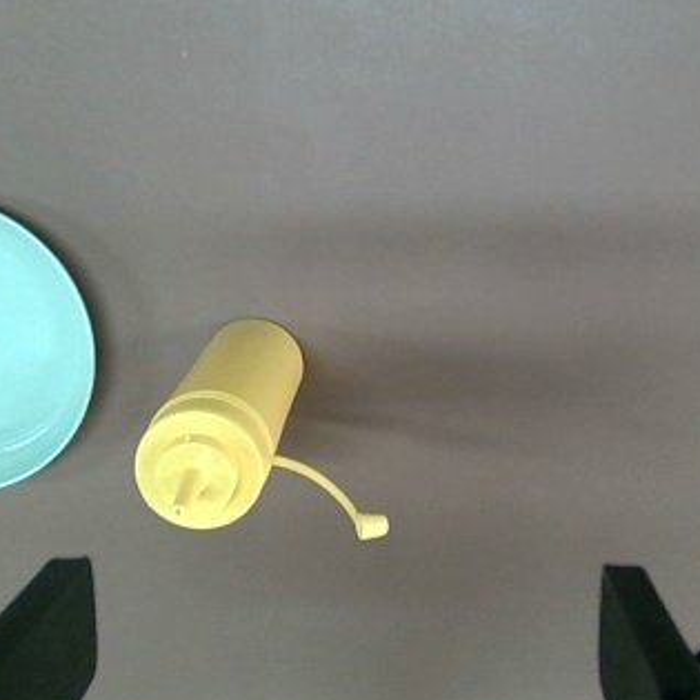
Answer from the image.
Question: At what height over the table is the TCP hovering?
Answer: About 39.0 cm

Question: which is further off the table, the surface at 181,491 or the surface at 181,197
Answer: The surface at 181,491

